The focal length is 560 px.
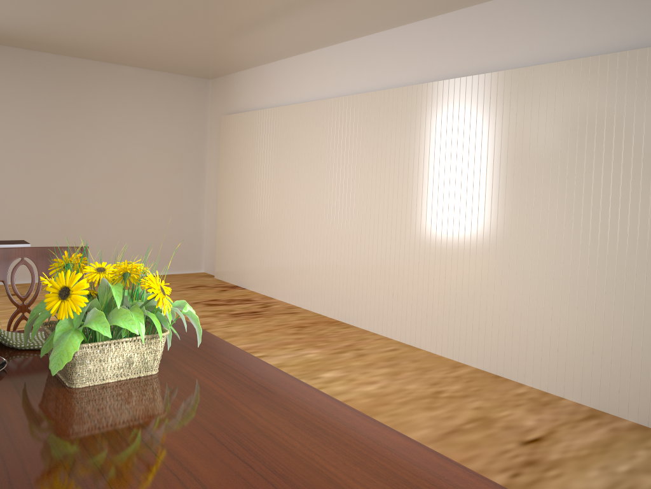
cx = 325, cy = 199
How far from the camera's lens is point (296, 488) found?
72cm

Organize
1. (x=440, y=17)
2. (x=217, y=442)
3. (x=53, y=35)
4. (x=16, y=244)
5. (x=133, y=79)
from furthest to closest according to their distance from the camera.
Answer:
(x=133, y=79), (x=53, y=35), (x=440, y=17), (x=16, y=244), (x=217, y=442)

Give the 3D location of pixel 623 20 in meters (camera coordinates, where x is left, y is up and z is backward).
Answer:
(-1.64, 0.98, -3.09)

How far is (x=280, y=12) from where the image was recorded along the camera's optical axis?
4.24 meters

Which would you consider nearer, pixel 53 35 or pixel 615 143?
pixel 615 143

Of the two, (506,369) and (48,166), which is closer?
(506,369)

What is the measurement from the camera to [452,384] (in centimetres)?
339

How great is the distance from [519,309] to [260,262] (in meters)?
3.11

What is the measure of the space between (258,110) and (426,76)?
7.69 ft

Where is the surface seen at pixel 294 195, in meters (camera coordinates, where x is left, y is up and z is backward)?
(0.31, 0.04, -5.48)

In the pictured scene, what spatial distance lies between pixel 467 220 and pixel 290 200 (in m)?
2.16

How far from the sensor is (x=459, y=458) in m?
2.44

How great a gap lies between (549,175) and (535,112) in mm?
398

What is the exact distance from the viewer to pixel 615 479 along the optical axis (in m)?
2.32

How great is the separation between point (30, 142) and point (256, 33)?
287 cm

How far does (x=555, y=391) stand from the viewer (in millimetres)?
3281

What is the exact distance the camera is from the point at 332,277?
4.97 m

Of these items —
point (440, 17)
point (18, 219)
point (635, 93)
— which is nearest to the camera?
point (635, 93)

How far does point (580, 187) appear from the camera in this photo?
10.5ft

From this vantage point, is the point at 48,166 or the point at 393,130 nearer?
the point at 393,130

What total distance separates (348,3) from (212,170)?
363 centimetres

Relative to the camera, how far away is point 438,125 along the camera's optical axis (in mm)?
4030

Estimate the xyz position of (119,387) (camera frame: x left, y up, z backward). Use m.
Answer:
(0.38, -0.35, -1.04)
